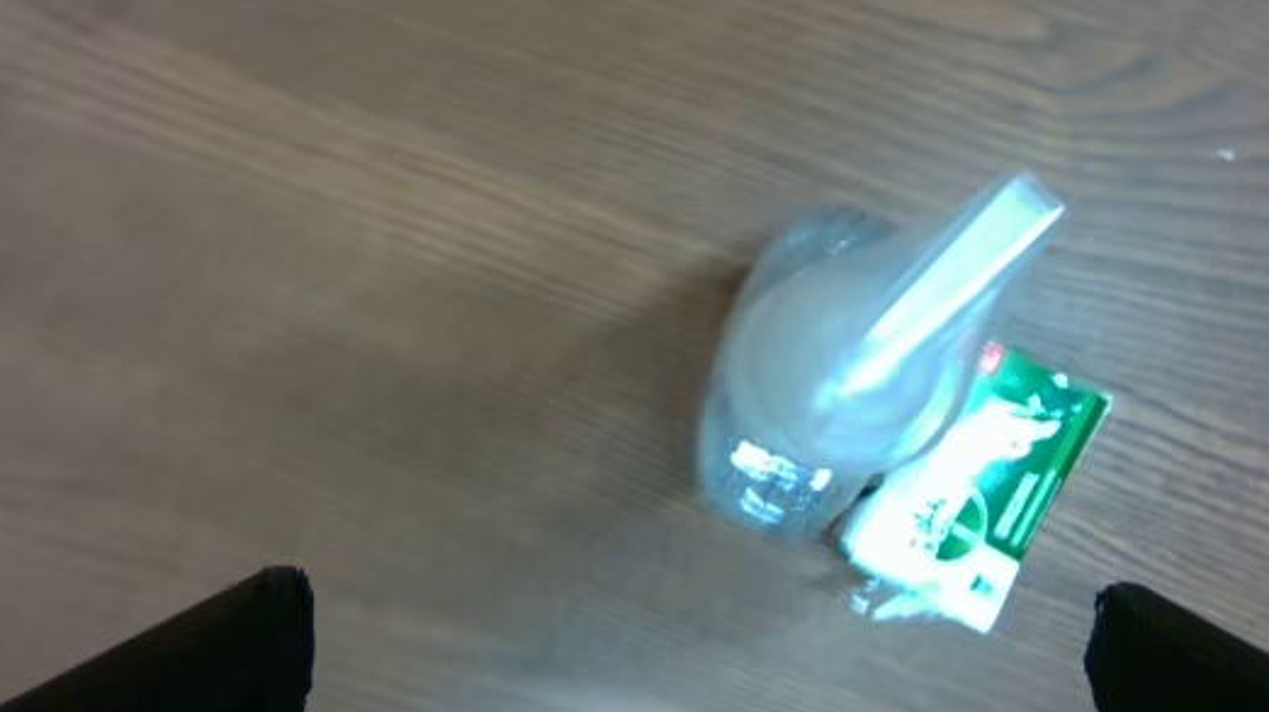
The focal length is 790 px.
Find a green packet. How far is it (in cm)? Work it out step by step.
Position in the image: (939, 533)
Opposite edges: (894, 618), (1034, 359)
Span in pixels = sqrt((1034 - 894)^2 + (618 - 359)^2) = 294 px
Physical span: about 10.3 cm
Depth = focal length * physical span / span in pixels = 790 * 10.3 / 294 = 27.7 cm
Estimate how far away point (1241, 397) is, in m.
0.283
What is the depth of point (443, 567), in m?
0.284
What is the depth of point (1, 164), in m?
0.297
